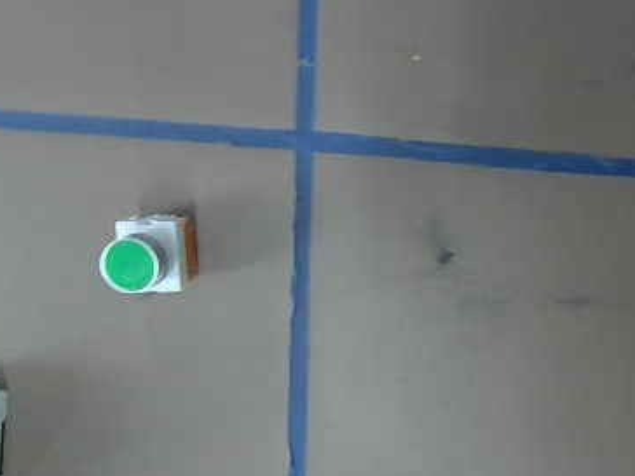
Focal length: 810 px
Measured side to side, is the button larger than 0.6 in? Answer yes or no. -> Yes
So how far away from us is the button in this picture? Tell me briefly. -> The estimated depth of the button from the camera is 15.2 in.
